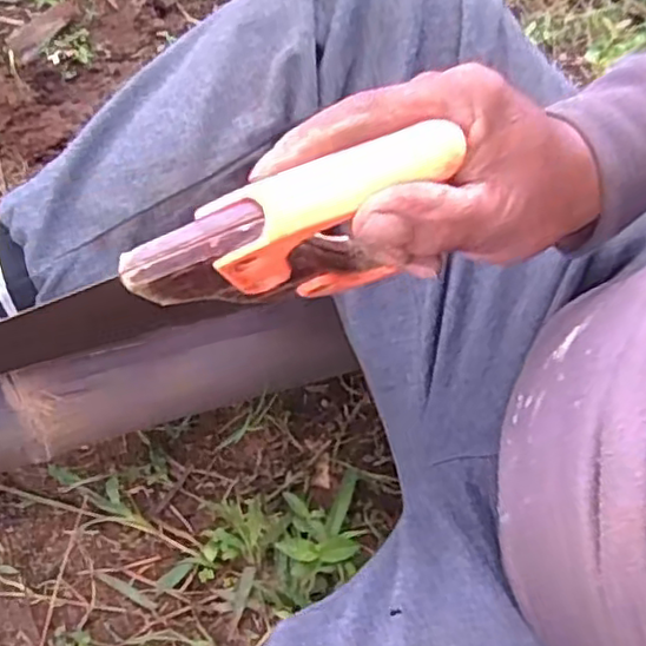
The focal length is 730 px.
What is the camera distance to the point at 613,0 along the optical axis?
3.098ft

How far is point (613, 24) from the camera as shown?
92.6 centimetres

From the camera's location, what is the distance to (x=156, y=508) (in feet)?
1.973

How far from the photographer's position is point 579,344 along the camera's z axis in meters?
0.341

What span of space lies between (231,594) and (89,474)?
6.31 inches

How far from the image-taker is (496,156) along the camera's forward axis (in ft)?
1.030

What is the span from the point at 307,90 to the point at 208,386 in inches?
8.96

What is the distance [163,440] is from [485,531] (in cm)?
33.0

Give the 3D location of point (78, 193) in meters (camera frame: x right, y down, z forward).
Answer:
(-0.157, -0.081, 0.446)

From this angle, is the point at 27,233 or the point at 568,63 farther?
the point at 568,63

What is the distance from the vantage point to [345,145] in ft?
0.999

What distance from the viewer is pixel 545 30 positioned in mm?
937

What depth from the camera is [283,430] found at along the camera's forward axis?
65.9 cm

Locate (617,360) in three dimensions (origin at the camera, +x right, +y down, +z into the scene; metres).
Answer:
(0.103, 0.016, 0.302)

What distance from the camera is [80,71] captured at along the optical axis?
796 millimetres

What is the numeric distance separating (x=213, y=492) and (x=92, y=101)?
1.484 ft

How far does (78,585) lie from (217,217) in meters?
0.401

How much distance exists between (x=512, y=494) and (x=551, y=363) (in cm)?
6.1

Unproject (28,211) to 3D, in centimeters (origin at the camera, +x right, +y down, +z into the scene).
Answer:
(-18.6, -6.9, 43.3)
